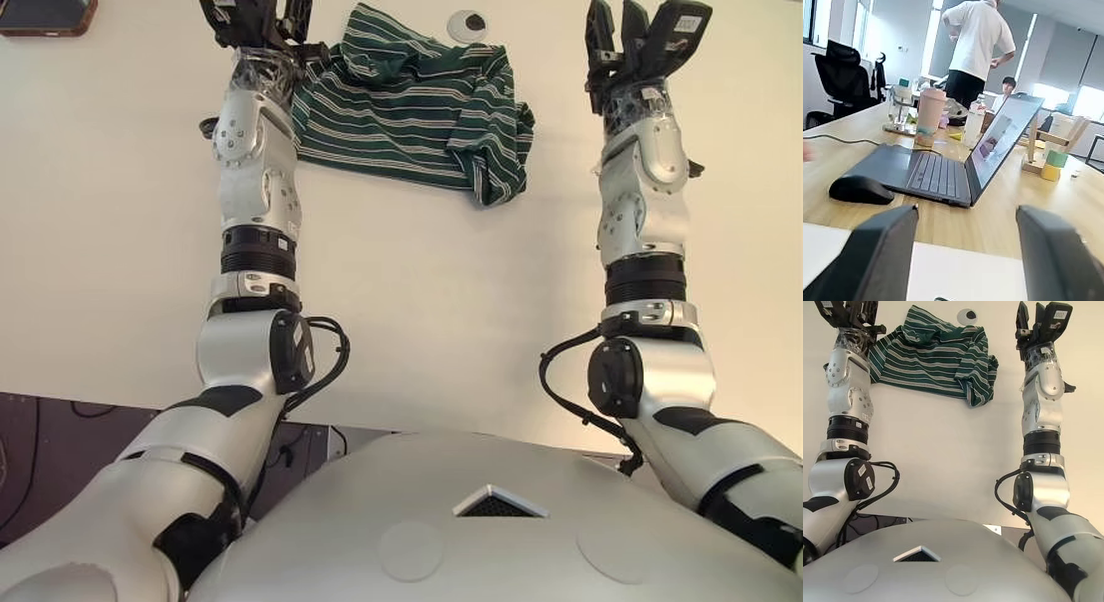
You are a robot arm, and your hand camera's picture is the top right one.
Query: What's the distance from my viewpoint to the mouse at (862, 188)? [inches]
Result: 17.4 in
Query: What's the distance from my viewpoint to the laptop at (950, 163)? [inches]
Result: 29.7 in
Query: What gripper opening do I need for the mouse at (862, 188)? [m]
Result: 0.041 m
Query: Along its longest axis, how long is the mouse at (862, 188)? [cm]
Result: 9.1 cm
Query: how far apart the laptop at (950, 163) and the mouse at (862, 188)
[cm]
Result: 34.1 cm
